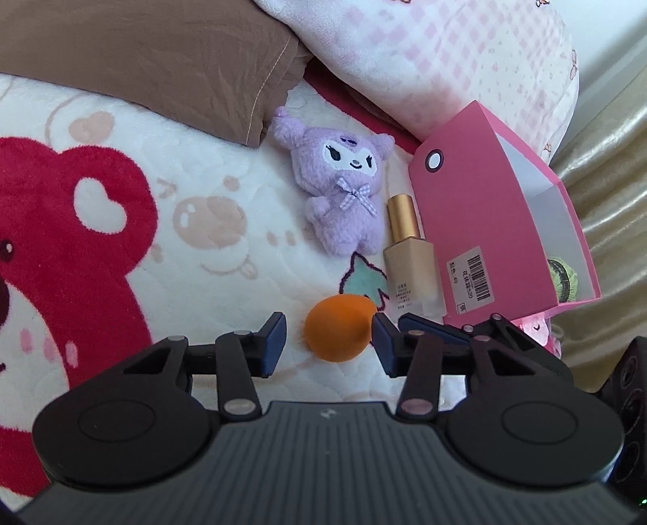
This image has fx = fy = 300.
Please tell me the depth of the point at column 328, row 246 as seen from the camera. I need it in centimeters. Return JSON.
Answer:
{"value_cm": 20.2}
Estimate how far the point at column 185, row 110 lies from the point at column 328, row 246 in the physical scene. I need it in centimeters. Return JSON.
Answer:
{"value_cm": 14.1}
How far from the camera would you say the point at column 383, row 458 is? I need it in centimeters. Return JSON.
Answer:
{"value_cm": 4.5}
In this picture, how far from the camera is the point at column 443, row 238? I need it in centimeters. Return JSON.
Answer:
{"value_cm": 26.5}
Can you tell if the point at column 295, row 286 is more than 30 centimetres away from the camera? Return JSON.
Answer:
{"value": false}
